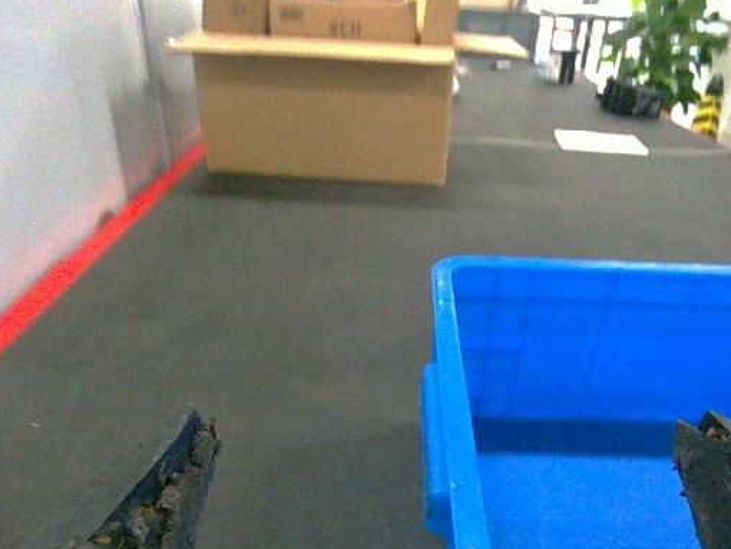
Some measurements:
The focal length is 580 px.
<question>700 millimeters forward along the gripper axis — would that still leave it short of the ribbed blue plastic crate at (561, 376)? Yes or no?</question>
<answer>No.</answer>
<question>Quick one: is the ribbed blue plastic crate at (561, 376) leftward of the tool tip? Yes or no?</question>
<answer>No.</answer>
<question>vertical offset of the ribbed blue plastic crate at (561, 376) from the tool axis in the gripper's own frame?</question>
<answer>Down 233 millimeters.</answer>
